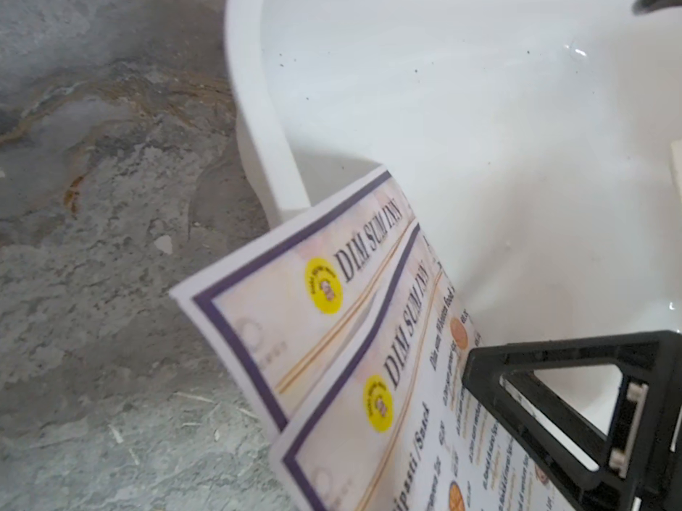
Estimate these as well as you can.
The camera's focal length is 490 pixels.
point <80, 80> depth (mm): 183
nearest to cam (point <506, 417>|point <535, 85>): point <506, 417>
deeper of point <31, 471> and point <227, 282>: point <31, 471>
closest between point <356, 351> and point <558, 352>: point <356, 351>
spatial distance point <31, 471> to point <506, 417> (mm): 146
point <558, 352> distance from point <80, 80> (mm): 177
